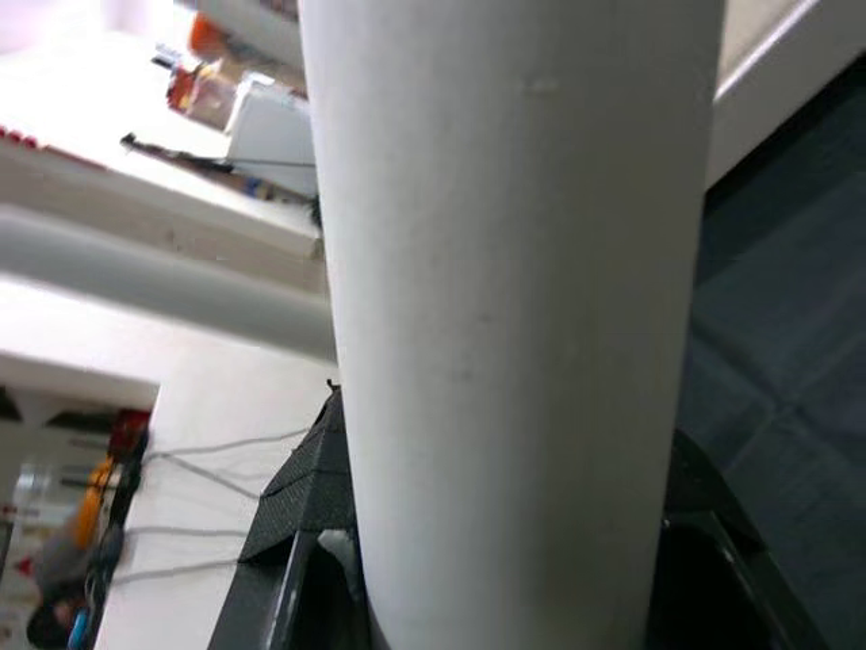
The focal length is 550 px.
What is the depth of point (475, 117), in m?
0.043
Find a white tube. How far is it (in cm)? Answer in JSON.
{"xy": [512, 145], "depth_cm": 4.3}
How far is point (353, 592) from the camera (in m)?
0.062
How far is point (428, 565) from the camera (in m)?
0.055
